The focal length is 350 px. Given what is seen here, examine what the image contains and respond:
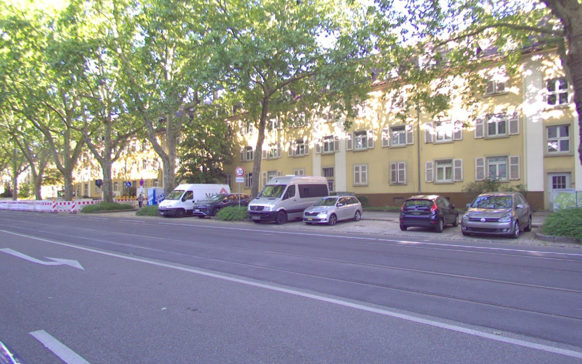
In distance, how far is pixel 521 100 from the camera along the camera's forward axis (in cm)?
2311

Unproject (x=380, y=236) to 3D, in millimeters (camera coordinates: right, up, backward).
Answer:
(3491, -2036, -13549)

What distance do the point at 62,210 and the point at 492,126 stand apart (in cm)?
4180

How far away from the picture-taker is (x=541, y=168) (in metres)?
22.2

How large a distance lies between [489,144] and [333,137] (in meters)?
12.5

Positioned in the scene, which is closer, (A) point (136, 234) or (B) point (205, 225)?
(A) point (136, 234)

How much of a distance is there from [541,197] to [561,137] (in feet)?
12.4

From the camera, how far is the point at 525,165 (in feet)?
74.9

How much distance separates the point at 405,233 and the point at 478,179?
13613mm

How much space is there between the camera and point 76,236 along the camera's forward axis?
13.0m

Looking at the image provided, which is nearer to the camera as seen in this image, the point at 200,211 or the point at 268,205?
the point at 268,205

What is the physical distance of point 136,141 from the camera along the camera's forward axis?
53.2 m

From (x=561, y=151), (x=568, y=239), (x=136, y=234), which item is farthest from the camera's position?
(x=561, y=151)

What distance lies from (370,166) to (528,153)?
36.3 feet

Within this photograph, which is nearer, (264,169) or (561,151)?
(561,151)

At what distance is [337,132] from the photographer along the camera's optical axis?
104 ft

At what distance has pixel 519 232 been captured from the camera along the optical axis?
473 inches

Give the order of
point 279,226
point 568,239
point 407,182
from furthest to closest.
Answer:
point 407,182 > point 279,226 > point 568,239

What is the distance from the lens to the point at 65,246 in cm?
1042

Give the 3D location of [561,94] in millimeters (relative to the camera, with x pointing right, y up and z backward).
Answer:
(18563, 5803, -24052)

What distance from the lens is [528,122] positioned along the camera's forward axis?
22.7 meters

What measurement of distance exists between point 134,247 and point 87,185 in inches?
2475

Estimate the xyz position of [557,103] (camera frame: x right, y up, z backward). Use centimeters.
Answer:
(1667, 479, -2193)
